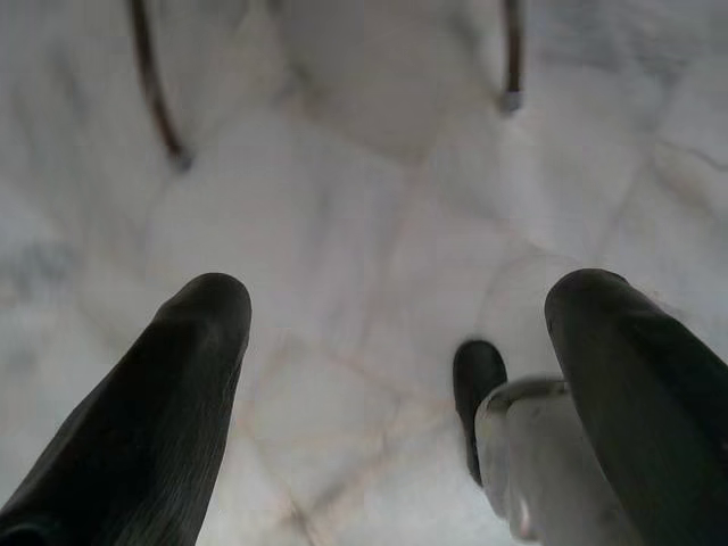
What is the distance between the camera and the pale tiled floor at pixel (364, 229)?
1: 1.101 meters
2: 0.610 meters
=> 2: 0.610 meters
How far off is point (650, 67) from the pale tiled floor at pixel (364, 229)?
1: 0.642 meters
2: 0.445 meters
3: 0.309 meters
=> 2: 0.445 meters
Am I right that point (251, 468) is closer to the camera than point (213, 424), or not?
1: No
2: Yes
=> 1: No
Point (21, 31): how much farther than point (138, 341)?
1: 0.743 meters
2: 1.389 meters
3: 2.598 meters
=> 1: 0.743 meters
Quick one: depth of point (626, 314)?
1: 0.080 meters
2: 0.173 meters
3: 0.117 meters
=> 1: 0.080 meters
